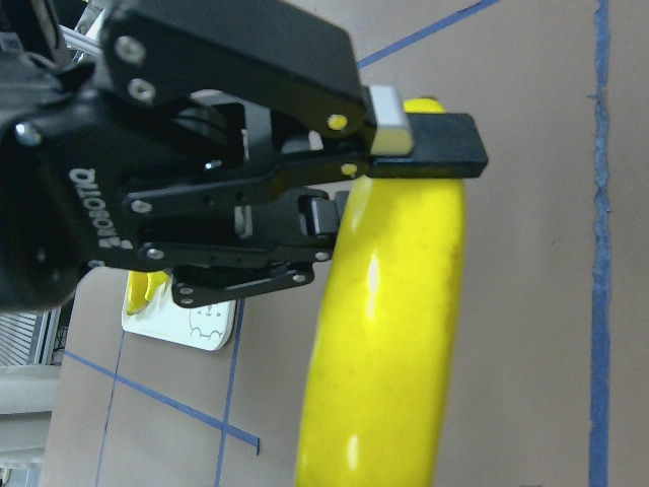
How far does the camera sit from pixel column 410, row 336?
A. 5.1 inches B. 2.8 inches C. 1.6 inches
A. 5.1 inches

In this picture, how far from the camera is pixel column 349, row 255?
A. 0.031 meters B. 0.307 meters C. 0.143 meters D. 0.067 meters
C. 0.143 meters

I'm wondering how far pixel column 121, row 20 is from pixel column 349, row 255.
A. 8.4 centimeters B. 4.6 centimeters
A. 8.4 centimeters

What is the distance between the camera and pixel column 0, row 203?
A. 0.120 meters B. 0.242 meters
A. 0.120 meters

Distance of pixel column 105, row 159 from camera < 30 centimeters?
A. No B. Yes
B. Yes

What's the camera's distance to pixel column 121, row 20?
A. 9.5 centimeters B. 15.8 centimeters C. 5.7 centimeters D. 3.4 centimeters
A. 9.5 centimeters

